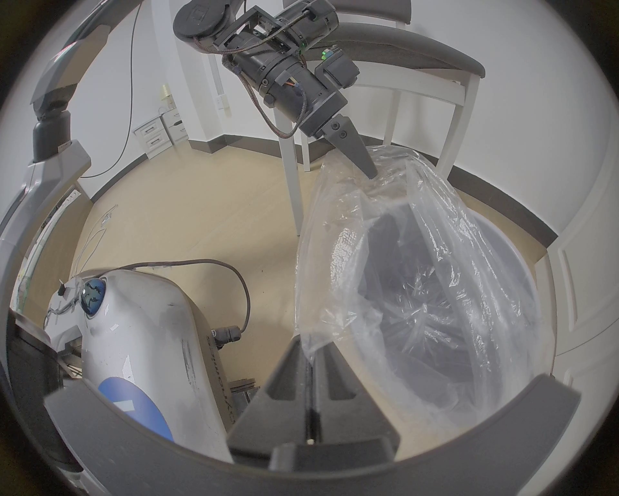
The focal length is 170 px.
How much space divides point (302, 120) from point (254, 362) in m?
0.393

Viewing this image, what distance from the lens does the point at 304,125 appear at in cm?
13.4

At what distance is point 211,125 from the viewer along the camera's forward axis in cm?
88.3

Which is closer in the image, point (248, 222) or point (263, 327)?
point (263, 327)

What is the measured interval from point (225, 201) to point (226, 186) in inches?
4.61

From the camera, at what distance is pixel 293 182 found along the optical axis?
0.335 meters

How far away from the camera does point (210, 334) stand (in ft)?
0.545

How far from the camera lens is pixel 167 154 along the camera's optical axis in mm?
1347

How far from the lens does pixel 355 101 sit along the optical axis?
60.4 centimetres

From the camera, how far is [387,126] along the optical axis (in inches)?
20.47

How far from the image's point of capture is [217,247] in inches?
18.84

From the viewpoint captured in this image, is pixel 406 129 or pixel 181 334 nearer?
pixel 181 334

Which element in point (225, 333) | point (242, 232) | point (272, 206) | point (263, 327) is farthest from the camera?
point (272, 206)

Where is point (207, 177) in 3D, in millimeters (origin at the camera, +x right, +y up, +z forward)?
(-548, 384, 773)

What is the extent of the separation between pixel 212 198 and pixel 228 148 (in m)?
0.675

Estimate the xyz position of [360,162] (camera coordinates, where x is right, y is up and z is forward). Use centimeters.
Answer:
(5.2, 8.6, 15.2)

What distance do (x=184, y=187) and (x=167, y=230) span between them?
331mm

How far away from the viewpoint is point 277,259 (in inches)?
17.17

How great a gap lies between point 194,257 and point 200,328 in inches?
15.99

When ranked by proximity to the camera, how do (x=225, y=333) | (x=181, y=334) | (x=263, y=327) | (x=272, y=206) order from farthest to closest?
1. (x=272, y=206)
2. (x=263, y=327)
3. (x=225, y=333)
4. (x=181, y=334)

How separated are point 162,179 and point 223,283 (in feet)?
3.715

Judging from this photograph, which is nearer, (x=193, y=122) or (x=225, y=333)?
(x=225, y=333)

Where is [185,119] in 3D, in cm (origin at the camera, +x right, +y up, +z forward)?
(-98.0, 102.0, 91.8)
